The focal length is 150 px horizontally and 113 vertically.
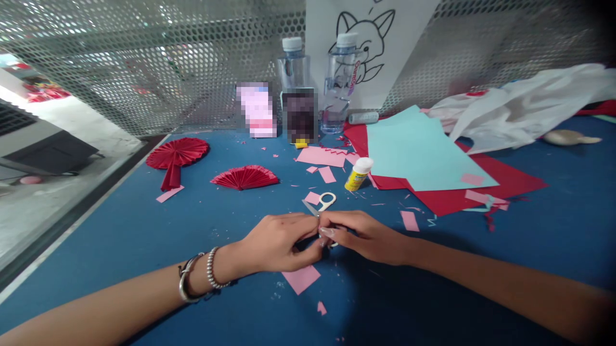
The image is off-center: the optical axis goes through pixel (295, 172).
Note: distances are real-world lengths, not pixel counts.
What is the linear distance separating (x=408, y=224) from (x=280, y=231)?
19.7 centimetres

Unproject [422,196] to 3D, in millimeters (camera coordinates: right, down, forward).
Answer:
(218, 54, 259)

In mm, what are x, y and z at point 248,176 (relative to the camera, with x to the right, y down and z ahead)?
(-94, 9, 305)

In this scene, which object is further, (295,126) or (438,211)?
(295,126)

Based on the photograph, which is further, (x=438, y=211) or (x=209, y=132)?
(x=209, y=132)

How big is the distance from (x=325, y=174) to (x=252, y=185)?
0.15m

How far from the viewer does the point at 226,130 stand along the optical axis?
18.85 inches

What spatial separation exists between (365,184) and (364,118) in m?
0.27

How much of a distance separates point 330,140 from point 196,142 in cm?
36.3

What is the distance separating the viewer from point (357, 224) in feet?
0.57

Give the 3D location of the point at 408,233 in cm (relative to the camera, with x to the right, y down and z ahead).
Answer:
(16.7, 11.8, 22.0)

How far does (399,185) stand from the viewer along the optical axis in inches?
10.88

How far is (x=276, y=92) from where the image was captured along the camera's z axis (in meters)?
0.35

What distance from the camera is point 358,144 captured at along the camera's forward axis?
374 mm

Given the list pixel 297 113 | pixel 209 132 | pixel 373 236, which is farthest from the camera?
pixel 209 132

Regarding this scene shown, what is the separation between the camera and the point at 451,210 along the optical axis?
24.0 cm

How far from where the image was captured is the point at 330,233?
0.17 metres

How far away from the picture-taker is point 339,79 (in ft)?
1.09

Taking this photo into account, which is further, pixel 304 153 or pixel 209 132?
pixel 209 132

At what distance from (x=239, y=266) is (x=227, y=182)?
18.6cm

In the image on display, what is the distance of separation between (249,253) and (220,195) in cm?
16.3

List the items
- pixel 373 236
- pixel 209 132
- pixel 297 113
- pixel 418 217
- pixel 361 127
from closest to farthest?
1. pixel 373 236
2. pixel 418 217
3. pixel 297 113
4. pixel 361 127
5. pixel 209 132

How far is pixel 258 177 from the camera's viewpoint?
0.30 metres
